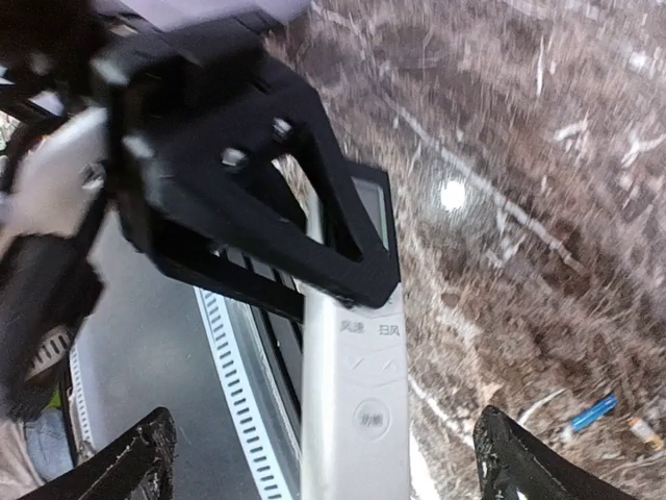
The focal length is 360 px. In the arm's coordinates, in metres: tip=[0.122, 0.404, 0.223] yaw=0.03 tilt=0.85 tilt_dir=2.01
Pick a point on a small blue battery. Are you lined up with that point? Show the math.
Small blue battery: pixel (588, 417)
Where the gripper would land if lowered straight down: (329, 430)
Offset right in the picture ≈ 0.134 m
Offset up in the picture ≈ -0.041 m (as if seen from straight overhead; perspective puts the point's pixel above the landing spot)
Picture right, in the arm's axes = (cos(yaw), sin(yaw)) = (cos(0.03), sin(0.03)) = (1.000, 0.030)
Picture up, in the arm's axes = (-sin(yaw), cos(yaw)) = (-0.030, 1.000)
Move = offset right * picture right + offset up * picture up = 0.134 * (1.000, 0.030) + (-0.041) * (-0.030, 1.000) = (0.135, -0.037) m
Goal = tip + move = (0.122, 0.404) + (0.135, -0.037) = (0.257, 0.367) m
Distance to move = sqrt(0.135^2 + (-0.037)^2) = 0.140 m
Lined up (within 0.02 m)? 0.140 >= 0.02, so no
